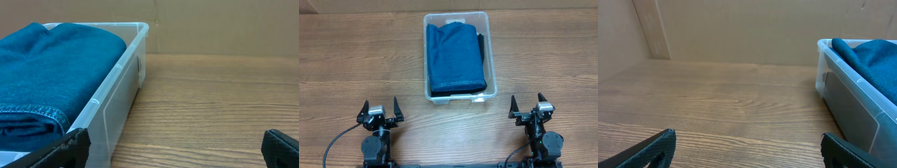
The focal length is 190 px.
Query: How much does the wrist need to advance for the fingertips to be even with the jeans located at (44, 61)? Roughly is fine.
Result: about 208 millimetres
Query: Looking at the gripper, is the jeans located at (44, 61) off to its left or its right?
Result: left
